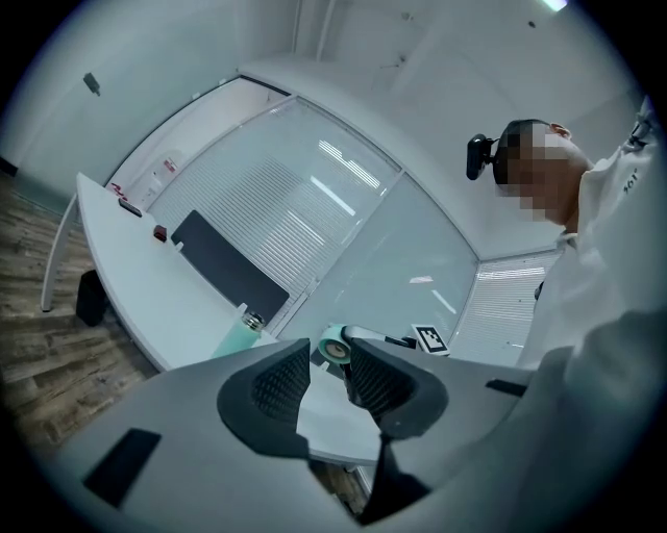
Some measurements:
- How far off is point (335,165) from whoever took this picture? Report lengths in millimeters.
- 1091mm
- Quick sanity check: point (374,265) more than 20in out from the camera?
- yes
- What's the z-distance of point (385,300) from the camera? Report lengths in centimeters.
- 104.1cm
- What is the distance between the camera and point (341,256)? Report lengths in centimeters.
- 100.6cm
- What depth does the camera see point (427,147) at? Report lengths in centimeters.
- 134.9cm
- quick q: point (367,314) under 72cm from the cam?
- no
